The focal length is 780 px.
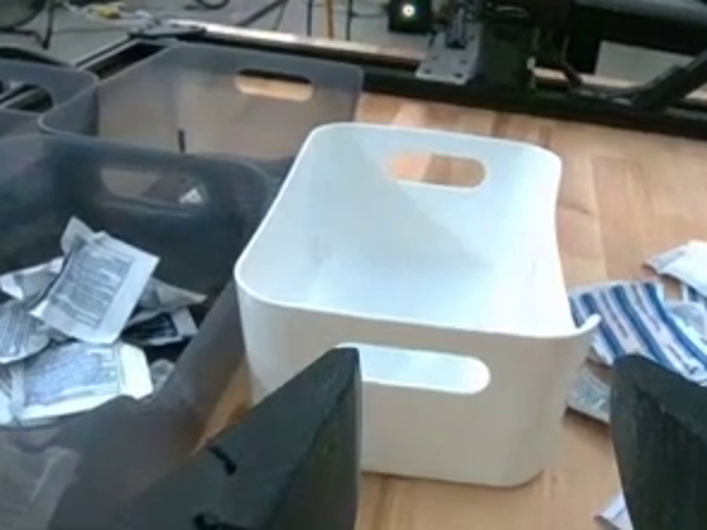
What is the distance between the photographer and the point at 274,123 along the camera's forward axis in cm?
57.4

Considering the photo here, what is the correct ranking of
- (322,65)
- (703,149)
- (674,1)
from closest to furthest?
(322,65)
(703,149)
(674,1)

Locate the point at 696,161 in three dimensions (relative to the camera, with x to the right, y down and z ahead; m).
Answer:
(0.298, -0.089, 0.646)

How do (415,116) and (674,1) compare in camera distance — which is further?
(674,1)

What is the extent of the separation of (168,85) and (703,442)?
1.795 ft

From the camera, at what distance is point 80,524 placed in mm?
268

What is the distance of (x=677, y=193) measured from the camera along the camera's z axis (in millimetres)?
596

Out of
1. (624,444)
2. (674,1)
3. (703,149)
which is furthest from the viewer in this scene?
(674,1)

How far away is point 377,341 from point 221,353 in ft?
0.248

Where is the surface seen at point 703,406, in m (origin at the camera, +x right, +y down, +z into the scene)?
(0.039, 0.016, 0.084)

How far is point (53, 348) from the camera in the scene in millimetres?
324

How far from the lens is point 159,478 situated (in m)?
0.302

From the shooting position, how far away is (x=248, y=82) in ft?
1.892

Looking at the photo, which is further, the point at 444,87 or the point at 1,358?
the point at 444,87

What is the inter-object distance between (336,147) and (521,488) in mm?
212

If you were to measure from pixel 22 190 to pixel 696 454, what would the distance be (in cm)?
39.6

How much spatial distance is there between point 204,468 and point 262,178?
13.86 inches

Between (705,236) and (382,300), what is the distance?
10.21 inches

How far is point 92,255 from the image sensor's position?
1.156 ft

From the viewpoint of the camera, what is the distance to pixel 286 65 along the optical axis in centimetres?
56.5

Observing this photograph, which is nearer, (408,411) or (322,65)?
(408,411)

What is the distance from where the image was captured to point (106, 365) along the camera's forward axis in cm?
31.3

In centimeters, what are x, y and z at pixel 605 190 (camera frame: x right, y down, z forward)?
(19.9, -5.9, 59.5)
